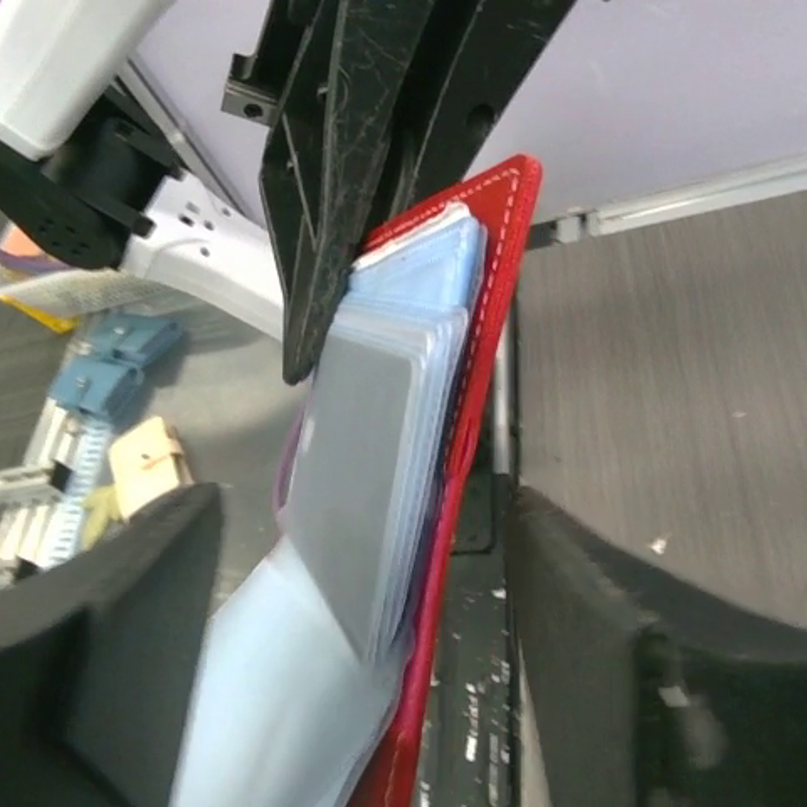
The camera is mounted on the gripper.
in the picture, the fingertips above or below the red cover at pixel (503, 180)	Below
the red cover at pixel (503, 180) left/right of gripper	Right
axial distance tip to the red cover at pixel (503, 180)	0.02 m
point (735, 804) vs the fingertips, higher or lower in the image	Lower
